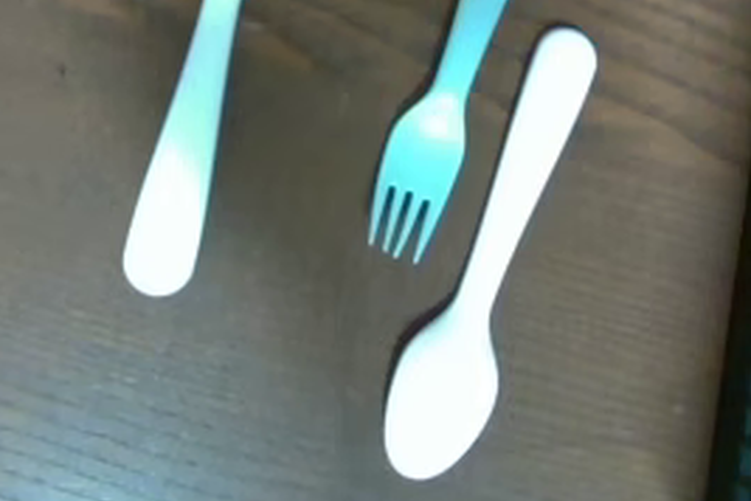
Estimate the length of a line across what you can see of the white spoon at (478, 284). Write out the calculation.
True span: about 16.0 cm
Edges: (414, 479), (564, 28)
Span in the image = sqrt((564 - 414)^2 + (479 - 28)^2) = 475 px
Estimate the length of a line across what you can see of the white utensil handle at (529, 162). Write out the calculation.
True span: about 10.5 cm
Edges: (476, 313), (576, 29)
Span in the image = sqrt((576 - 476)^2 + (313 - 29)^2) = 301 px
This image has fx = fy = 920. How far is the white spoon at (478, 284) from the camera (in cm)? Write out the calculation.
Depth = focal length * true span / span in the image = 920 * 16.0 / 475 = 31.0 cm
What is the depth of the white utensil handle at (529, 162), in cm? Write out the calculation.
Depth = focal length * true span / span in the image = 920 * 10.5 / 301 = 32.1 cm
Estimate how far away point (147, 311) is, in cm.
29.1
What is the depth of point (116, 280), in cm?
29.1
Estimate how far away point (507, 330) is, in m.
0.305
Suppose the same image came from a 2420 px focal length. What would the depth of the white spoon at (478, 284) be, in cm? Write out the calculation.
Depth = focal length * true span / span in the image = 2420 * 16.0 / 475 = 81.5 cm
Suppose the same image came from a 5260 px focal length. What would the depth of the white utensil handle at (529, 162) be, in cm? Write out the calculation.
Depth = focal length * true span / span in the image = 5260 * 10.5 / 301 = 183.5 cm
